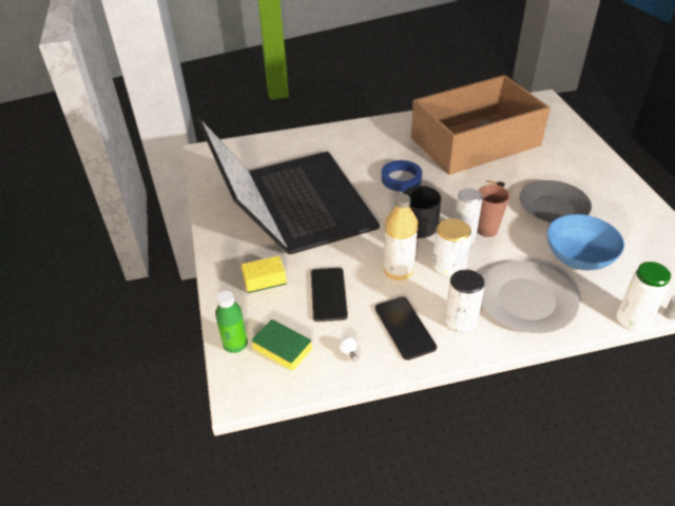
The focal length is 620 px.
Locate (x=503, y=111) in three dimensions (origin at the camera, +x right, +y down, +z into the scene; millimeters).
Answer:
(486, -415, 1824)

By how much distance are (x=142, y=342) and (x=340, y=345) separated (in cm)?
125.1

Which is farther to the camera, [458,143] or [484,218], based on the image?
[458,143]

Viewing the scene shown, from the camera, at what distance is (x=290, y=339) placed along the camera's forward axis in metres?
1.216

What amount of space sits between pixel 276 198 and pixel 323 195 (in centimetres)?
11.7

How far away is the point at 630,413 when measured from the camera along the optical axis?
197.4 centimetres

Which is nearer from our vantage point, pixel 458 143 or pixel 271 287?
pixel 271 287

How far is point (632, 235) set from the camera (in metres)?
1.451

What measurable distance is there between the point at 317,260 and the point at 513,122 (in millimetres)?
647

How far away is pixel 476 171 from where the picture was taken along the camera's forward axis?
164.9 centimetres

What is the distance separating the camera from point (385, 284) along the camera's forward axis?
1.359 m

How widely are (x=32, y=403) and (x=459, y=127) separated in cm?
163.2

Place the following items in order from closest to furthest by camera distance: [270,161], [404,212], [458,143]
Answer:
1. [404,212]
2. [458,143]
3. [270,161]

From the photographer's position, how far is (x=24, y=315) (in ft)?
7.689

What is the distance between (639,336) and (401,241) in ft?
1.686

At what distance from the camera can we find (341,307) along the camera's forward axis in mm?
1303

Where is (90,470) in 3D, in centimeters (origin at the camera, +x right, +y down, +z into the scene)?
(-74.7, 65.8, 188.2)

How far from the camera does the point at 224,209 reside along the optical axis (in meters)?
1.561

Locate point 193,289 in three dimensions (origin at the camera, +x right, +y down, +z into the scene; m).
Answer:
(-0.559, 0.141, 2.420)

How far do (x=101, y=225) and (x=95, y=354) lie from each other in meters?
0.725

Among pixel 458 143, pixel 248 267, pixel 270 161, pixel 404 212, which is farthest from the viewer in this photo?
pixel 270 161

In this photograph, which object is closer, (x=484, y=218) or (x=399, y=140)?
(x=484, y=218)

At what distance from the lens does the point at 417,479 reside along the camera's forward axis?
6.021ft
